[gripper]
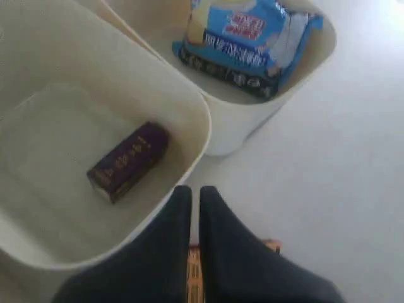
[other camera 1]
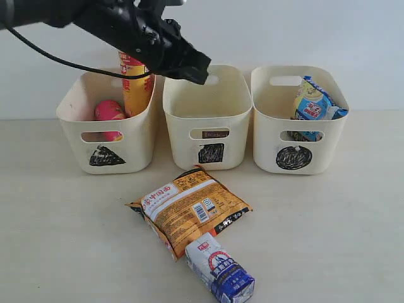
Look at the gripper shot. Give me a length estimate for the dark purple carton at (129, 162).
9.3 cm.
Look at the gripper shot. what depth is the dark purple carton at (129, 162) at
32.4 cm.
